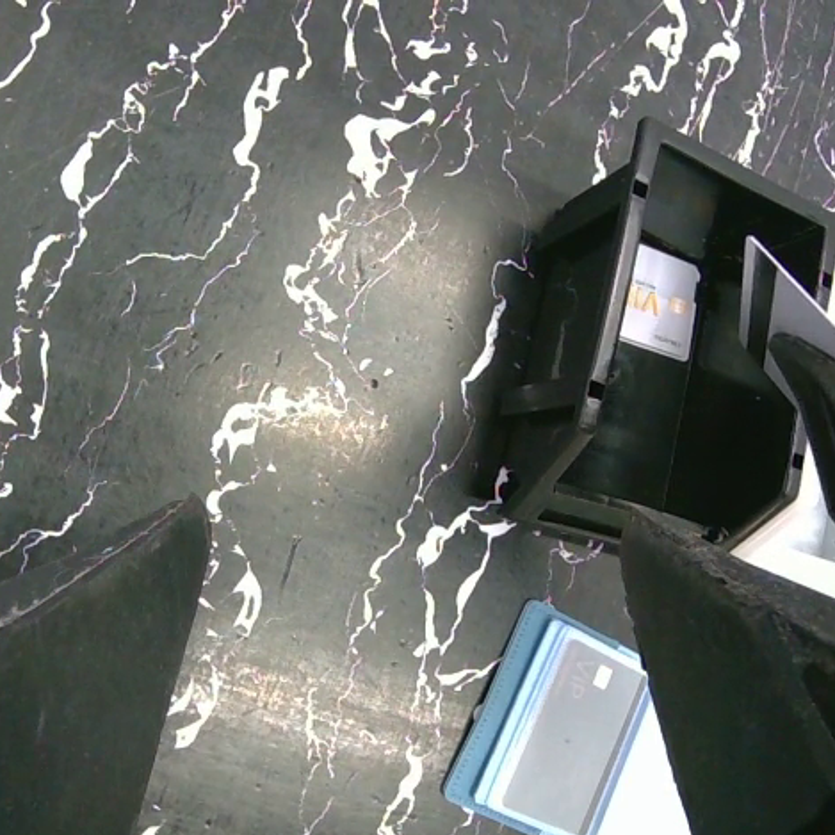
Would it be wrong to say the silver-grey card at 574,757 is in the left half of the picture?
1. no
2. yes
2
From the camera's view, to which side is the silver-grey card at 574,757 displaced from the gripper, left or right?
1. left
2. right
2
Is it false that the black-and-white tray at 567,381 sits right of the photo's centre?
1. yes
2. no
2
